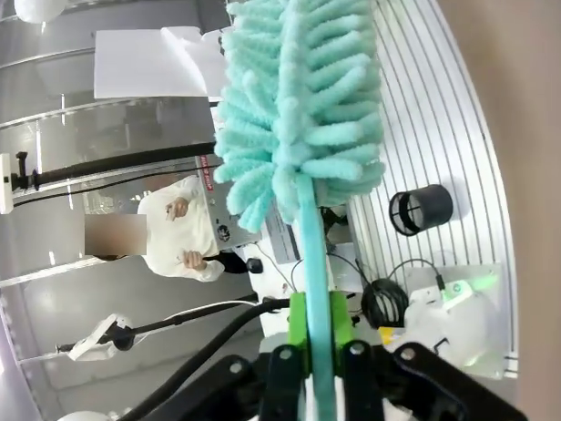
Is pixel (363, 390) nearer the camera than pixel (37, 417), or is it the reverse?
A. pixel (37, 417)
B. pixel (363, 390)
B.
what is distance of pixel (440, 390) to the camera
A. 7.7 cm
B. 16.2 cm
A.
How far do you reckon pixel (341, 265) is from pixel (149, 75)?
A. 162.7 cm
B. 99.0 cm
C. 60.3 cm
C.
